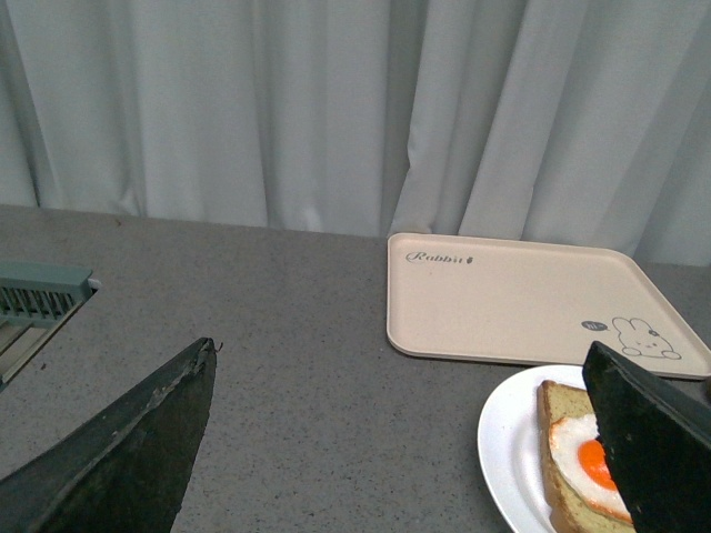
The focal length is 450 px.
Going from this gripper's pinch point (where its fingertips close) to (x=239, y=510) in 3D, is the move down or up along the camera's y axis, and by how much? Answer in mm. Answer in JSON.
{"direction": "down", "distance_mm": 160}

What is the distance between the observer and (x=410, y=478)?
367mm

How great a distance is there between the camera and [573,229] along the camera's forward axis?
2.227ft

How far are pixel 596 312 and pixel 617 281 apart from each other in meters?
0.103

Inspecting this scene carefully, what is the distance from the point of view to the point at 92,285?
22.64 inches

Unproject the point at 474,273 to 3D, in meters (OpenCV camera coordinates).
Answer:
(0.172, 0.001, 0.635)

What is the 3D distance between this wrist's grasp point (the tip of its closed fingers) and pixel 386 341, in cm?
40.8

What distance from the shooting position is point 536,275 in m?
0.641

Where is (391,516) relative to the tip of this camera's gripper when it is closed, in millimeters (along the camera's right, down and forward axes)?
(19, 166, 237)

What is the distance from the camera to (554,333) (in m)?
0.535

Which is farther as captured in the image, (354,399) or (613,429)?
(354,399)

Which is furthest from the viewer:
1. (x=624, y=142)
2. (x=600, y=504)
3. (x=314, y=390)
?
(x=624, y=142)

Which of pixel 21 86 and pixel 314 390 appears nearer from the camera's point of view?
pixel 314 390

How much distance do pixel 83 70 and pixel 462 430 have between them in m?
0.661

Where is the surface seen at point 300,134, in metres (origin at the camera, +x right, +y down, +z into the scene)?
(-0.077, -0.196, 0.626)

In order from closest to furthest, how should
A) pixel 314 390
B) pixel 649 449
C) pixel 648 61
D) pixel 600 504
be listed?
pixel 649 449, pixel 600 504, pixel 314 390, pixel 648 61

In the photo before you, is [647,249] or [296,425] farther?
[647,249]

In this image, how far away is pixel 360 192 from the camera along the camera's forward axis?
664mm

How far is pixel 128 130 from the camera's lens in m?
0.656

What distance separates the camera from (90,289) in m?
0.580

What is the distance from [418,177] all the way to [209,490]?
47.1 centimetres

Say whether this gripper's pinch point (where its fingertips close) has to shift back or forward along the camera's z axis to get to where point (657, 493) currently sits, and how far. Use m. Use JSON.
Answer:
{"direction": "back", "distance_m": 0.025}

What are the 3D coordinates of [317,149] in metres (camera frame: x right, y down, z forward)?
(-0.054, -0.178, 0.639)

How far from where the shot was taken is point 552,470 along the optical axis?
35.6cm

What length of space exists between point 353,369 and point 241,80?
0.408 metres

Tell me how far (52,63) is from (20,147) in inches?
6.59

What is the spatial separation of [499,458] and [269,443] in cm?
19.5
